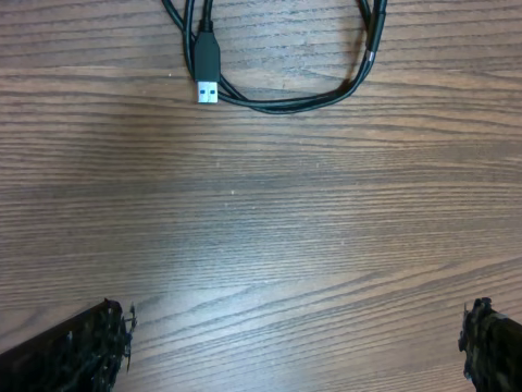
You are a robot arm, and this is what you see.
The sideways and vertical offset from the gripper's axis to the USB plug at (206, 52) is 5.6 cm left and 5.7 cm up.
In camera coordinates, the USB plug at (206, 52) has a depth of 21.1 cm.
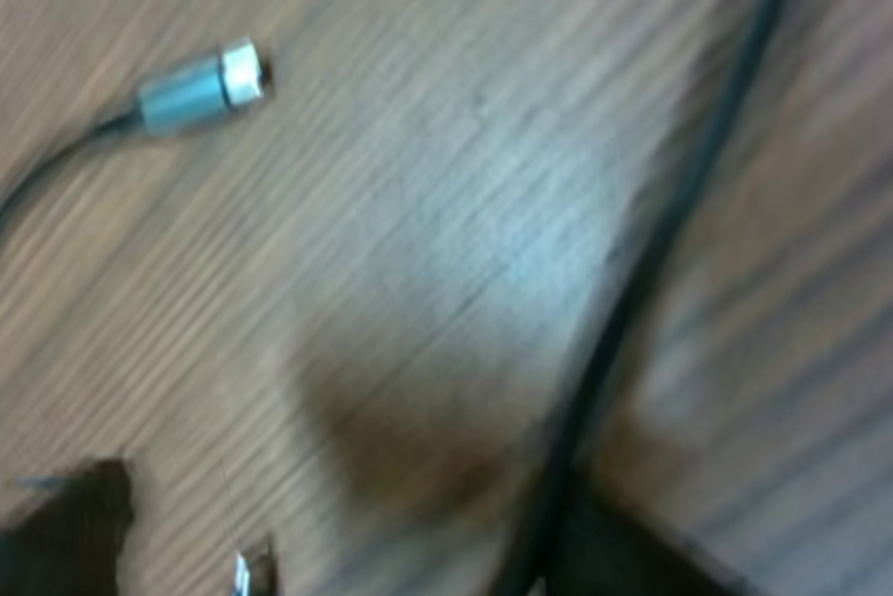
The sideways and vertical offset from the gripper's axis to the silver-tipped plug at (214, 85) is 2.8 cm left and 4.2 cm up.
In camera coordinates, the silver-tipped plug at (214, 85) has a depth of 14.2 cm.
